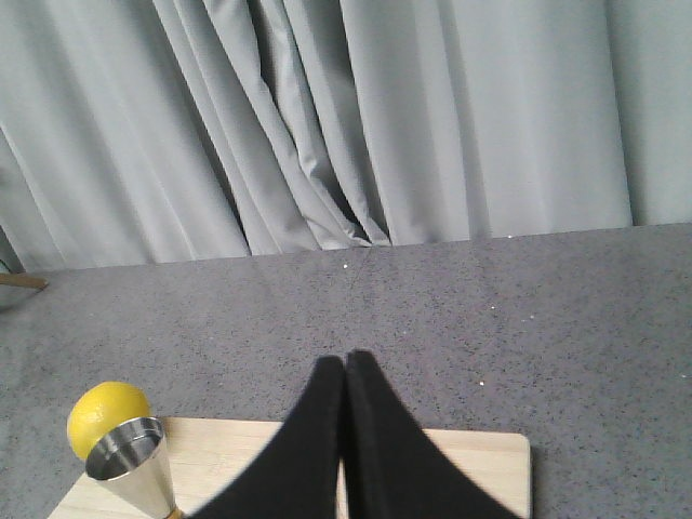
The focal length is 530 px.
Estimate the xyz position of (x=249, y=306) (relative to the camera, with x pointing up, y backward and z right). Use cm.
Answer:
(-7.6, -68.9, -13.1)

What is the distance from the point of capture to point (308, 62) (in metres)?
0.619

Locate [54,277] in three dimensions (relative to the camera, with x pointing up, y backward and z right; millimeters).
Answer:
(-52, -960, -531)

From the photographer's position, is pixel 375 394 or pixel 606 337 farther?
pixel 606 337

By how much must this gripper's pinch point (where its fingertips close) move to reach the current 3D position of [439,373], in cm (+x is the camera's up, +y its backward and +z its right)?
(-8.4, -37.4, 8.2)

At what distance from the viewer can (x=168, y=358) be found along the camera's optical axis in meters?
0.635

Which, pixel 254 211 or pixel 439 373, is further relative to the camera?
pixel 254 211

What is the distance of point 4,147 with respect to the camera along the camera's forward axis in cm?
85.7

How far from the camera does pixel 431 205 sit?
70.6 cm

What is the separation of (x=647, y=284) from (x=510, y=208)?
0.194 m

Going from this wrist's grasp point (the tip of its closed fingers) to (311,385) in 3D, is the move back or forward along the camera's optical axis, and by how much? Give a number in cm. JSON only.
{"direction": "back", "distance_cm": 2.0}

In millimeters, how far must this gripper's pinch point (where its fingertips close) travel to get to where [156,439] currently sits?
258

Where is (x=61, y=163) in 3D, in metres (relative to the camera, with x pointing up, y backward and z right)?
(0.131, -0.830, -0.449)

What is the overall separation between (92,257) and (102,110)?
27.9 cm

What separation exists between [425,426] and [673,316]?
24.6cm

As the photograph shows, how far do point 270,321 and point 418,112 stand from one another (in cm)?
31.3

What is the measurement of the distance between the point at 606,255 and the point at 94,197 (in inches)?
29.40

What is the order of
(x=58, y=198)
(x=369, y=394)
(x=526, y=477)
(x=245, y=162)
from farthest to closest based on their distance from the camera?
(x=58, y=198), (x=245, y=162), (x=526, y=477), (x=369, y=394)

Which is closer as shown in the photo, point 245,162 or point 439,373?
point 439,373

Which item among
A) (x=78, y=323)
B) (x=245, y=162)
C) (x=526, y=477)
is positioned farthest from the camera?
(x=78, y=323)

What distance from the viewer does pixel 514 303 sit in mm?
553

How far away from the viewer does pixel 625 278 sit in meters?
0.541

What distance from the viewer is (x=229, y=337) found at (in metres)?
0.637

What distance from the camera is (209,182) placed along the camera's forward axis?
0.783m

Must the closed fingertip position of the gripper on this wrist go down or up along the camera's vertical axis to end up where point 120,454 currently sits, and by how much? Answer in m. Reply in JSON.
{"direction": "down", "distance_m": 0.094}

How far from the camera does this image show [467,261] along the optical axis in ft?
2.125

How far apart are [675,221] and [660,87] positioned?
0.512ft
